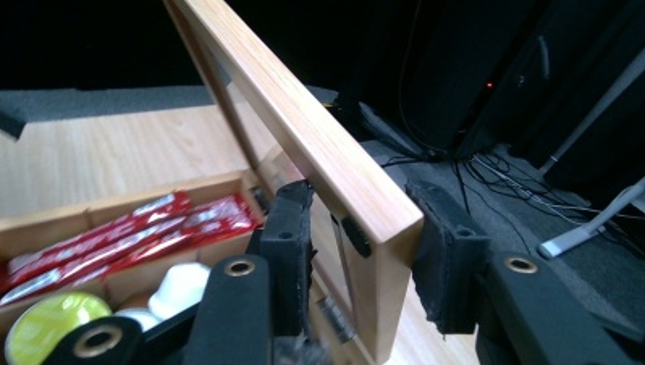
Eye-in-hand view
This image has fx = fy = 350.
1. How far away from the viewer does the surface at (464, 81) sit?
A) 0.74 metres
B) 1.45 metres
B
2. When you look at this picture and think about how far things are from the camera, which would you say is nearer, the surface at (301, 278) or the surface at (419, 112)?
A) the surface at (301, 278)
B) the surface at (419, 112)
A
3. Of the two, the surface at (628, 167) and the surface at (487, 81), which is closest to the camera?
A) the surface at (487, 81)
B) the surface at (628, 167)
A
4. Taking the surface at (104, 272) as the reference, how far behind it is the surface at (469, 196) in depth?
A) 2.40 metres
B) 1.37 metres
C) 4.19 metres
D) 0.79 metres
B
5. I'd like to know the distance between the surface at (104, 272) and the surface at (464, 81).
A) 1.49 metres
B) 2.45 metres
A
6. Please estimate how far the surface at (301, 278) lies from the surface at (469, 196).
A) 3.45 metres
B) 1.72 metres
B
